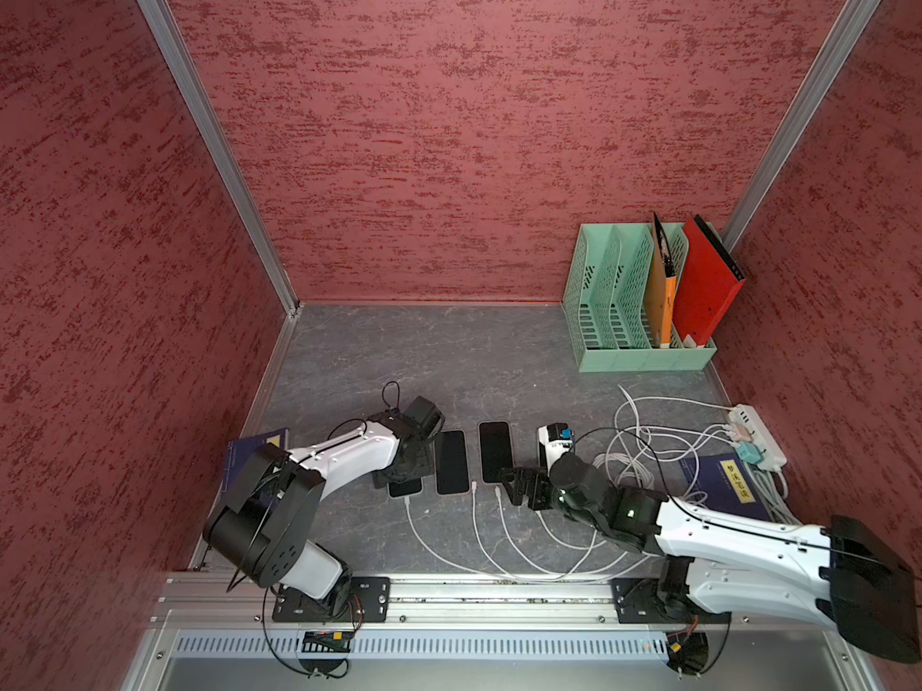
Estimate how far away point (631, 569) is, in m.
0.79
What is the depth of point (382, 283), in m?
1.22
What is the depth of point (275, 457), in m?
0.48
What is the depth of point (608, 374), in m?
1.08
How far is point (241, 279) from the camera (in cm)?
101.2
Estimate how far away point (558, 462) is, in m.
0.64
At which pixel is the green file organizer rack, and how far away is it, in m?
(600, 295), 1.181 m
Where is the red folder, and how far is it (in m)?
(698, 308), 0.950 m
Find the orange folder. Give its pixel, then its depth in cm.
(661, 317), 95.3 cm
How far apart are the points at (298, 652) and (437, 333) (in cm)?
74.5
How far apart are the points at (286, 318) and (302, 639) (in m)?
0.84
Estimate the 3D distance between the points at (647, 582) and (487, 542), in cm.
30.2
